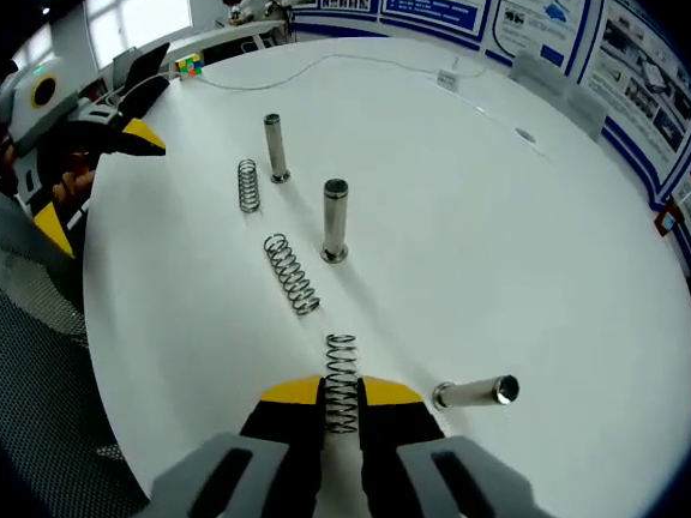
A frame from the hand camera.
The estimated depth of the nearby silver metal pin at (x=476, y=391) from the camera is 8.2 cm.
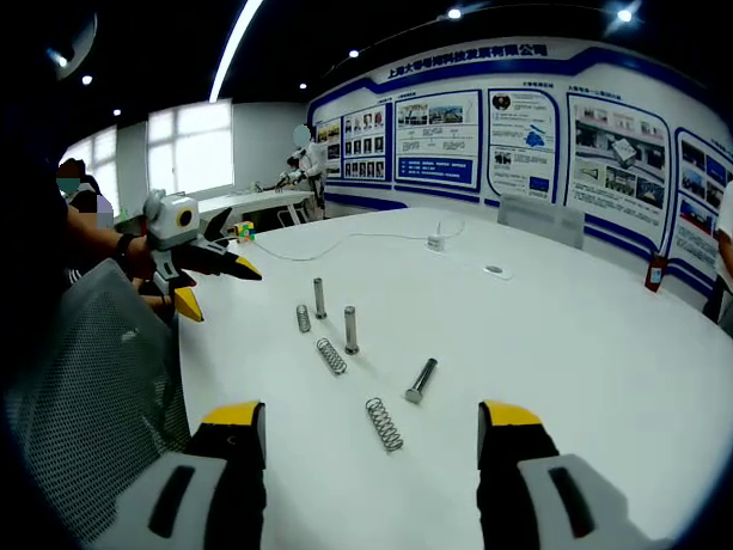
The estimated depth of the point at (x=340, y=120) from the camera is 339.7 cm.
